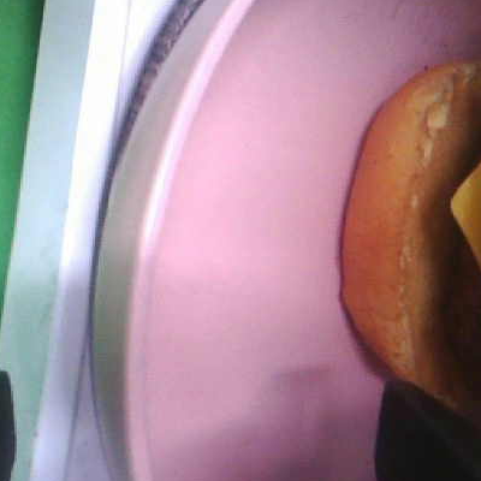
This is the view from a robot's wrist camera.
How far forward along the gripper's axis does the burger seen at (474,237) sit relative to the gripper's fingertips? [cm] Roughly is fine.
~2 cm
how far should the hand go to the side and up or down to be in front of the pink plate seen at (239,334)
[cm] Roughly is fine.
Right by 1 cm, up by 0 cm
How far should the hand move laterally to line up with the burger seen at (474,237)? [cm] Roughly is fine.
Right by 6 cm
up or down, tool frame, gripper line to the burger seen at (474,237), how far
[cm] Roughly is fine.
Up by 3 cm
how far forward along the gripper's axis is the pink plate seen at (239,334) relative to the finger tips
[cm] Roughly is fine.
~3 cm
